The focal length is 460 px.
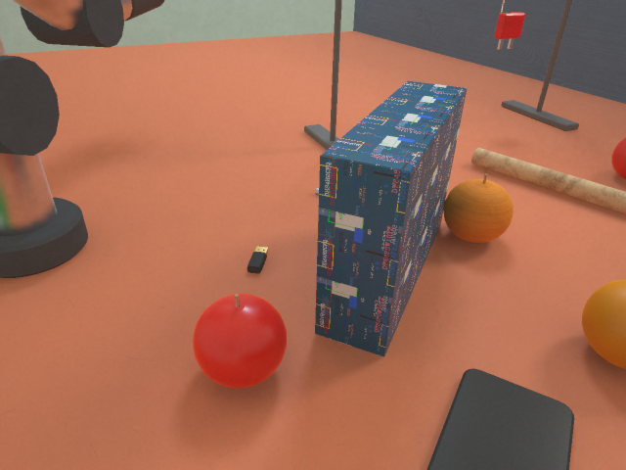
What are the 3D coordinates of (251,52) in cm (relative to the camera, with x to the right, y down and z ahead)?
(-18.2, -54.4, 137.0)

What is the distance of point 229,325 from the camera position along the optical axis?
0.30 m

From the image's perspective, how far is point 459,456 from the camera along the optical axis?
0.28 m

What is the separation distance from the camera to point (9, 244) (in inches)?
16.43

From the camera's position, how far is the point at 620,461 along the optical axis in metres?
0.29

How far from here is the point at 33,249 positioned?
422mm

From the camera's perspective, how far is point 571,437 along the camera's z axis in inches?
11.53

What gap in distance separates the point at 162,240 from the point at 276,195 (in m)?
0.16

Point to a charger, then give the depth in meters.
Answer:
(509, 27), 0.738 meters

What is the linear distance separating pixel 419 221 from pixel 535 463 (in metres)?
0.17

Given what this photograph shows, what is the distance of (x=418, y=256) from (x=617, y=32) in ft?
2.92

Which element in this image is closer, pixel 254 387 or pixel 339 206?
pixel 339 206

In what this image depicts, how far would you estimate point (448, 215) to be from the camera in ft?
1.59

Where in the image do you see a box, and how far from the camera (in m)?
[382, 211], 0.294 m

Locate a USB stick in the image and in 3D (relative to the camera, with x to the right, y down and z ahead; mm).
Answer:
(257, 259), at (-54, 24, 449)

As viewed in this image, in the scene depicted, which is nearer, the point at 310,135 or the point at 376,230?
the point at 376,230

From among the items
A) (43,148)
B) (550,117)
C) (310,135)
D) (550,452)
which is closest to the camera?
(550,452)

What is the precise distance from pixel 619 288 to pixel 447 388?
0.15m

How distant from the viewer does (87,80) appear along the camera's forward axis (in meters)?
1.05

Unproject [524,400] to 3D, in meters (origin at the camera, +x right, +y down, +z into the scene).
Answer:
(0.145, 0.113, 0.315)
